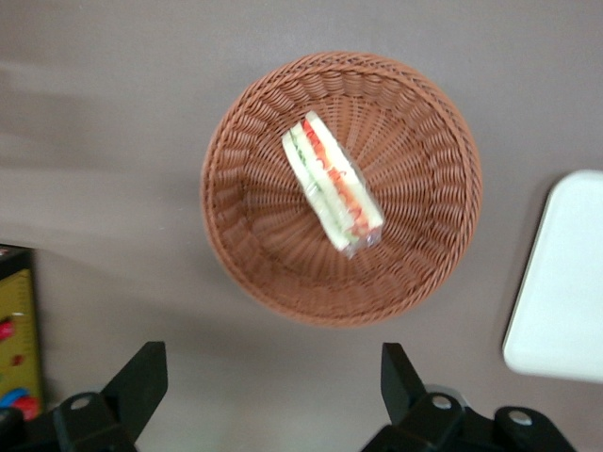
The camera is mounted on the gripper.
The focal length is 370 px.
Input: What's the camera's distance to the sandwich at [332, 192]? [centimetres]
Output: 33.4 centimetres
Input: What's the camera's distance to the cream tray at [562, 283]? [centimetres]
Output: 45.2 centimetres
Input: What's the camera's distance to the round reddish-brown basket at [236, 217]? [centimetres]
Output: 42.7 centimetres
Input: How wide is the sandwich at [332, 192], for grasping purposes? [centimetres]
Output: 5.2 centimetres
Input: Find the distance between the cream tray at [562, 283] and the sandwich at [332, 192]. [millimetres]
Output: 334 millimetres
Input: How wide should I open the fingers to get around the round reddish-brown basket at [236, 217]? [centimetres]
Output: 28.7 centimetres
